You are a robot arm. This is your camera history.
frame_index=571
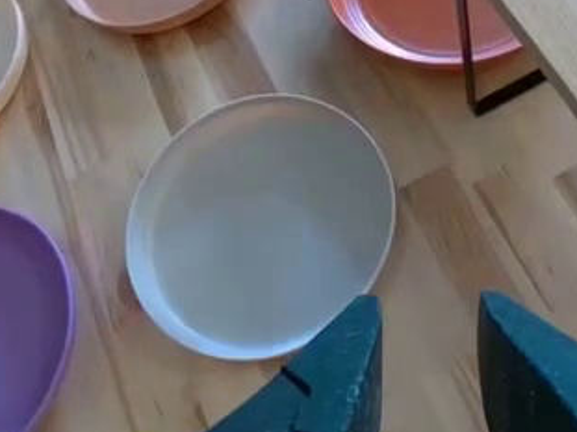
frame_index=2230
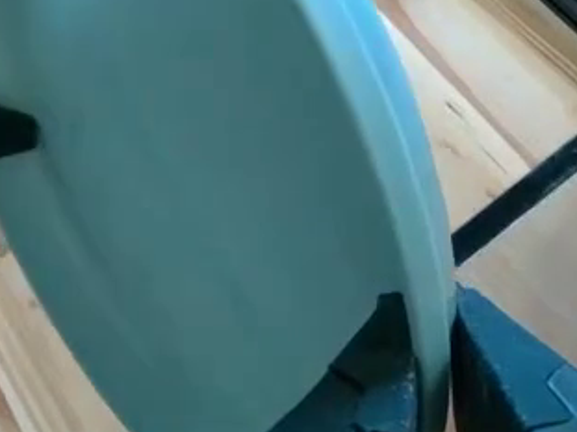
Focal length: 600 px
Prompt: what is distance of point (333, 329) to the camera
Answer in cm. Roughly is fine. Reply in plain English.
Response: Its depth is about 13 cm.

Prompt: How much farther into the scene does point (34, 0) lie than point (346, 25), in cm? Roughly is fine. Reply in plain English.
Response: 10 cm.

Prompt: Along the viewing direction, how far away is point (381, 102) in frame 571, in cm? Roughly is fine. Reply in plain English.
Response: I'd say 43 cm.

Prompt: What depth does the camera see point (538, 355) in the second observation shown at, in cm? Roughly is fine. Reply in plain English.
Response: That's 7 cm.

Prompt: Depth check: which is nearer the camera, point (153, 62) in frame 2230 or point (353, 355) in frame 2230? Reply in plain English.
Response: Point (353, 355) in frame 2230 is nearer the lens.

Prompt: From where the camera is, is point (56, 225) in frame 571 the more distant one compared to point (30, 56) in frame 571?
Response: Nope

